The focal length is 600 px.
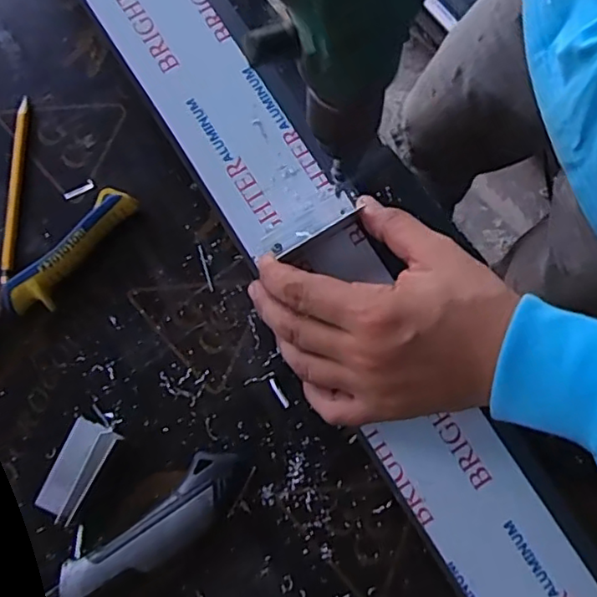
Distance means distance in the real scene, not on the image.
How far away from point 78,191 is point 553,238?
415mm

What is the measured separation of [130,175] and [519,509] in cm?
33.1

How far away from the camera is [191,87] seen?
36.4cm

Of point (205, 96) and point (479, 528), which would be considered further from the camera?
point (205, 96)

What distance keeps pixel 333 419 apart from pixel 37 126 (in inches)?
11.87

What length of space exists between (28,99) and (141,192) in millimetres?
110

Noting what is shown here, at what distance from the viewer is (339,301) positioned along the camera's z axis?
11.83 inches

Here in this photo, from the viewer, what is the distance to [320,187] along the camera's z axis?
35.8 centimetres

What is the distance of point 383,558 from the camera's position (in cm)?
37.8

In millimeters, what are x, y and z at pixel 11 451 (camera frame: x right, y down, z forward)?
(-186, 99, 391)

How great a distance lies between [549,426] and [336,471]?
0.14 m

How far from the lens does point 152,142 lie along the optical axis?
43.9 centimetres

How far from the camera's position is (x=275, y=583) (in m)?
0.38

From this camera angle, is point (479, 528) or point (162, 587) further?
point (162, 587)

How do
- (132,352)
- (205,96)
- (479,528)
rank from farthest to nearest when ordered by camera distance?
(132,352) → (205,96) → (479,528)

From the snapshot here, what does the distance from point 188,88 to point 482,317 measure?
21.8 cm

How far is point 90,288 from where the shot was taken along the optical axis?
0.41 m

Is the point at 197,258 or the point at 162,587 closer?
the point at 162,587

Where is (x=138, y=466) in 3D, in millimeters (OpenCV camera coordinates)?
(-103, 108, 388)

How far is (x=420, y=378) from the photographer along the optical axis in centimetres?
30.4

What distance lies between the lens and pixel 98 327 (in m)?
0.41

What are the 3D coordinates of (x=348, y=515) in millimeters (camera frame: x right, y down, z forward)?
(32, 138, 385)

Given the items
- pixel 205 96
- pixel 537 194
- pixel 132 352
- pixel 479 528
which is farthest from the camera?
pixel 537 194
